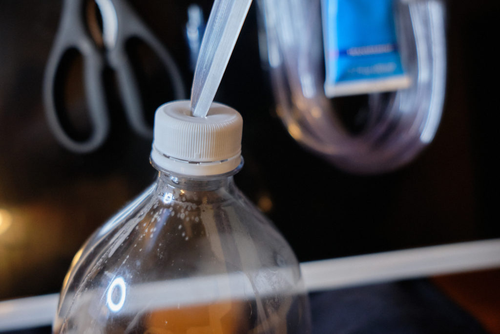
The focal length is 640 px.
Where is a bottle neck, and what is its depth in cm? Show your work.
Position in the image: (196, 181)
Edges: (158, 181), (233, 181)
Size in the image = 233 - 158 = 75 px
True size ≈ 2.8 cm
Distance from the camera = focal length × true size / size in the image = 640 × 2.8 / 75 = 23.9 cm
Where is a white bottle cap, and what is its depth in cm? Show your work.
Position in the image: (197, 139)
Edges: (154, 138), (241, 141)
Size in the image = √((241 - 154)² + (141 - 138)²) = 87 px
True size ≈ 2.9 cm
Distance from the camera = focal length × true size / size in the image = 640 × 2.9 / 87 = 21.3 cm
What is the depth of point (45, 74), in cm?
29.1
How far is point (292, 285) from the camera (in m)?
0.266
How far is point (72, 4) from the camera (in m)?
0.282
